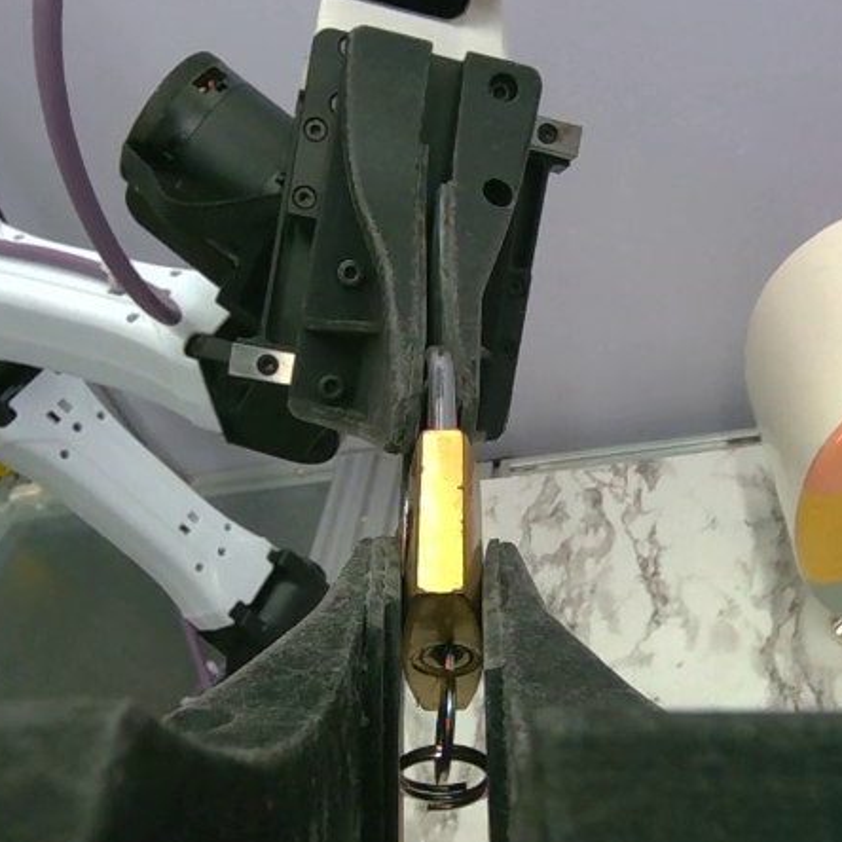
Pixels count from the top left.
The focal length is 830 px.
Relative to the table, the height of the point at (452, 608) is 0.449 m.
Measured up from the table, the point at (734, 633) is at 0.000 m.
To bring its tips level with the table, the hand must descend 0.432 m.
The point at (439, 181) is 0.460 m above the table.
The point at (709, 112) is 0.286 m above the table.
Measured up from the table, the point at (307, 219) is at 0.455 m.
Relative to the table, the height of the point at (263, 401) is 0.354 m.
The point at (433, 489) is 0.454 m above the table.
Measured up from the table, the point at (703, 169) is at 0.243 m.
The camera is 0.540 m above the table.
